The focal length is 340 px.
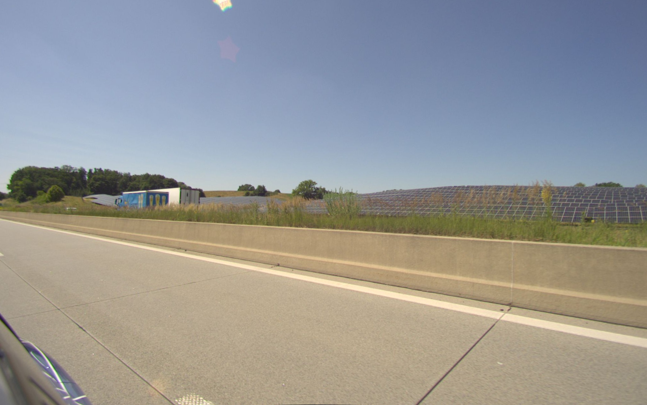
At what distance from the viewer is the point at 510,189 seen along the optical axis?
5.24 meters

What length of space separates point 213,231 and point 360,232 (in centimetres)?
530

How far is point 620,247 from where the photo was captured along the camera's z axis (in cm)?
418

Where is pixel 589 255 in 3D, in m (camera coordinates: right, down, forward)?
(3.51, 0.68, 4.35)

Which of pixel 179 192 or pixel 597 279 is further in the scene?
pixel 179 192

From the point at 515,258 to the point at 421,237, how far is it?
146cm

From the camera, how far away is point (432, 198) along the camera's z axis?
6.24 metres

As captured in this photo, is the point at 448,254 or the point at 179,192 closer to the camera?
the point at 448,254

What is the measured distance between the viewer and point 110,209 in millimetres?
17440

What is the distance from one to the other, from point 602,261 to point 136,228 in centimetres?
1485

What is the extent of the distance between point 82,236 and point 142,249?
8532 millimetres

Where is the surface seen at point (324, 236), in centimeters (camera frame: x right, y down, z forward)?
(12, 75, 726)

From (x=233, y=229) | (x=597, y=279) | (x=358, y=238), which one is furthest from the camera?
(x=233, y=229)

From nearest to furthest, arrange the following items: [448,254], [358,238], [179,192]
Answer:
[448,254]
[358,238]
[179,192]

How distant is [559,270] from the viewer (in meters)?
4.59

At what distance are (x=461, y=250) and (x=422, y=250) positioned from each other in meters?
0.65

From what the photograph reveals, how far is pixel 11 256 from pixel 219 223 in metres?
6.35

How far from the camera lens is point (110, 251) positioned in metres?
11.2

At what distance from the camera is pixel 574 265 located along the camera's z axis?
443 cm

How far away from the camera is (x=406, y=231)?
630 centimetres

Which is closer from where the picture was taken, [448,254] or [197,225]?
[448,254]

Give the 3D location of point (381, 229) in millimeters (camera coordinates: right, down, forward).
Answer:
(1273, 542, 6747)

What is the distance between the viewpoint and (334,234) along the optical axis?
710 centimetres
